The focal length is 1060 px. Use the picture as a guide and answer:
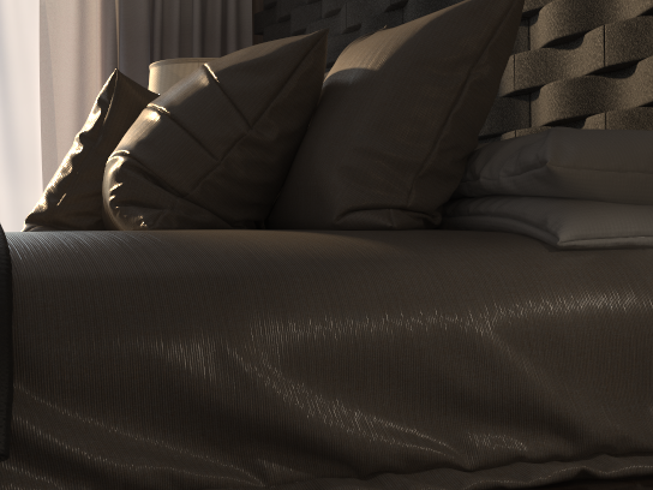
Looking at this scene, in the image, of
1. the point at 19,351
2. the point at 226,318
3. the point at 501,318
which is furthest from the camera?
the point at 501,318

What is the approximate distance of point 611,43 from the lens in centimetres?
231

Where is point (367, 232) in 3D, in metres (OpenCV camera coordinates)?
(0.07, -0.02, 1.75)

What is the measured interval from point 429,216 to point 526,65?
34.3 inches

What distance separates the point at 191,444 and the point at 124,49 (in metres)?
3.66

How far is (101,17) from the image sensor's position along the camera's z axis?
15.6 ft

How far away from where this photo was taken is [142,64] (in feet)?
15.6

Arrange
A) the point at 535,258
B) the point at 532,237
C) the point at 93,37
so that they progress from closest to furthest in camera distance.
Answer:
the point at 535,258 → the point at 532,237 → the point at 93,37

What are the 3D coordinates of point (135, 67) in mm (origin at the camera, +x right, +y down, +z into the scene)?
(-857, -797, 4768)

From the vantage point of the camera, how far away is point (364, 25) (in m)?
3.66

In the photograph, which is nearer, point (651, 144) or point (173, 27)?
point (651, 144)

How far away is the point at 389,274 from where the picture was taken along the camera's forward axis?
151 centimetres

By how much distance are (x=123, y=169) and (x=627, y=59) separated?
1.11m

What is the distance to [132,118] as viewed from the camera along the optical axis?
2.40 meters

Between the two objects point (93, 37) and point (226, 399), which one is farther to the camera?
point (93, 37)

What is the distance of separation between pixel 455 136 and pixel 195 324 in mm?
772

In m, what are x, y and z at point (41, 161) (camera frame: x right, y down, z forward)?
(-1.22, -0.36, 4.63)

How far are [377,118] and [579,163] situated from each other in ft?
1.34

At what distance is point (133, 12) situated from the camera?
4778mm

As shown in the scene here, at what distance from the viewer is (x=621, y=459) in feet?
4.96

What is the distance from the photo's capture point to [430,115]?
1934mm

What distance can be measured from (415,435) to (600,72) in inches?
49.5

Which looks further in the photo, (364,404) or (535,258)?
(535,258)
